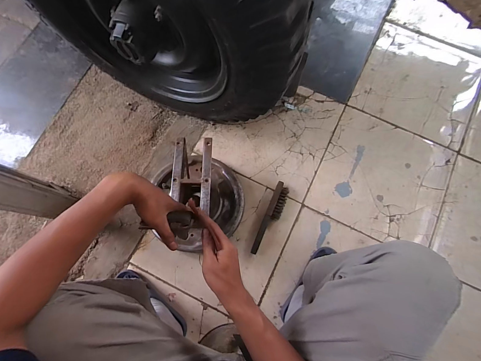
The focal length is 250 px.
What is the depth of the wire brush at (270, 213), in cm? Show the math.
Edge pixels: (283, 182), (254, 254)
True size parallel to the image plane ≈ 23.8 cm
Apparent size = sqrt((283 - 254)^2 + (254 - 182)^2) = 78 px
Distance from the camera = focal length * true size / apparent size = 250 * 23.8 / 78 = 76.3 cm
